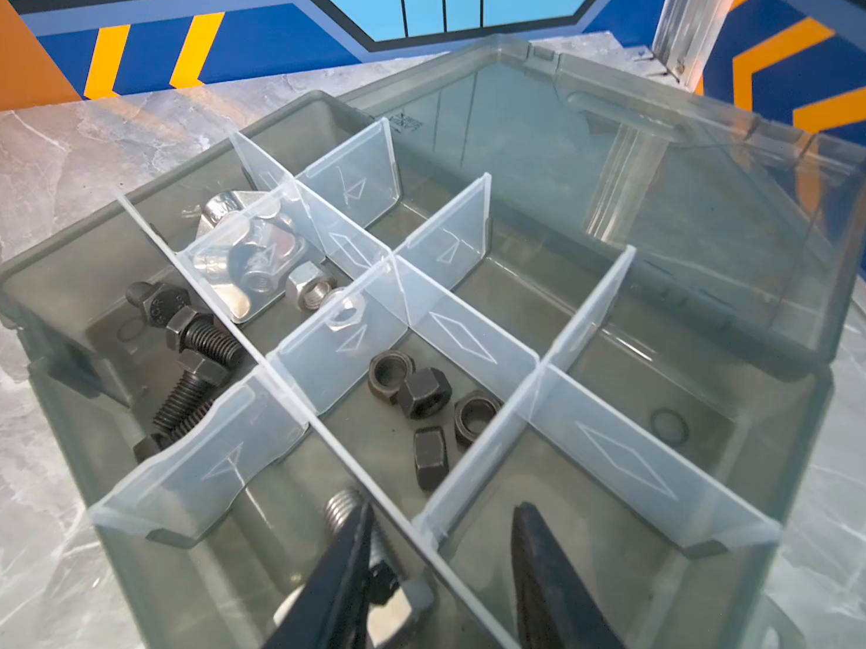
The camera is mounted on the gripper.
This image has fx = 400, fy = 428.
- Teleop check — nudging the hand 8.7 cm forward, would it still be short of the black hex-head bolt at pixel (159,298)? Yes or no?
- yes
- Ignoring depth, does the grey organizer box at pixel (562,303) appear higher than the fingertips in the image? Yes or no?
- yes
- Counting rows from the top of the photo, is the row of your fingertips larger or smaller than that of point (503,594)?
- smaller
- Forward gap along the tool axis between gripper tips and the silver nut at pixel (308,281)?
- 12.2 cm
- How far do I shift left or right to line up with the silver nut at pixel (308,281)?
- left 6.5 cm
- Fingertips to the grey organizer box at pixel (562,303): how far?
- 13.9 cm
